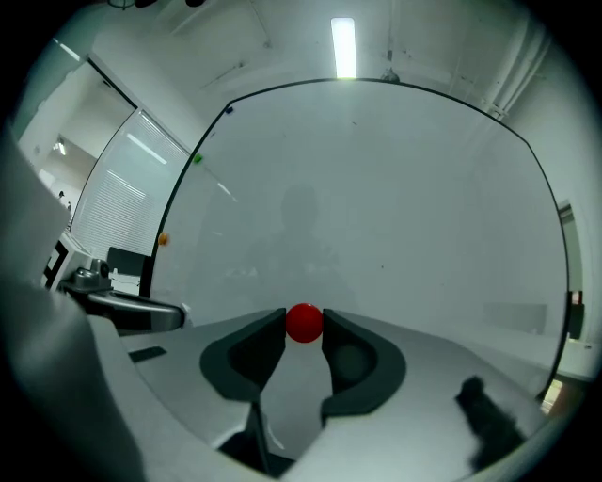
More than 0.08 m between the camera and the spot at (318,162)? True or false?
true
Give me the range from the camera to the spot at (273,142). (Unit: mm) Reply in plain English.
From where the picture was taken, the spot at (273,142) is about 229 mm away.
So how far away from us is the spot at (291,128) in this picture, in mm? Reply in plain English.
Seen from the camera, the spot at (291,128) lies at a depth of 231 mm.
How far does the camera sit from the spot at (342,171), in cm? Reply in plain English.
The spot at (342,171) has a depth from the camera of 18.0 cm.
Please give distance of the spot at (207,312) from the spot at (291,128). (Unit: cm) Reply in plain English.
As the crow flies, the spot at (207,312) to the spot at (291,128) is 34.7 cm.
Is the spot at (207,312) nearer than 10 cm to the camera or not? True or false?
false
